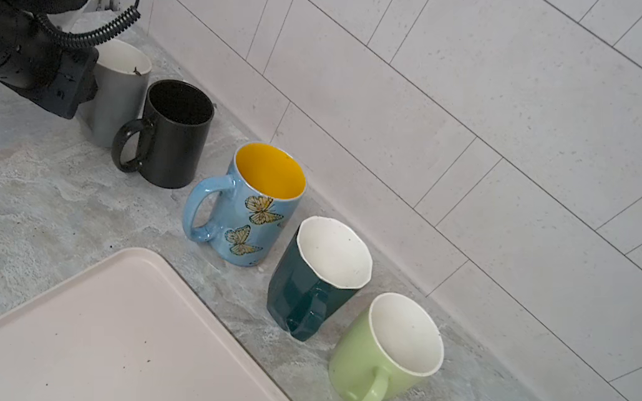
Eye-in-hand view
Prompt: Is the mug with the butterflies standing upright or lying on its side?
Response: The butterfly mug is standing upright.

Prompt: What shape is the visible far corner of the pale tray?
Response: The tray's corner is rounded.

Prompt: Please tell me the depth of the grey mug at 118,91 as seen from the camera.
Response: ~45.3 centimetres

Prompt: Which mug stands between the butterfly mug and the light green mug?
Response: A dark teal mug with a white inside stands between them.

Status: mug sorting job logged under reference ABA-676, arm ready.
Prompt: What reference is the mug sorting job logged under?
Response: The job is logged under reference ABA-676.

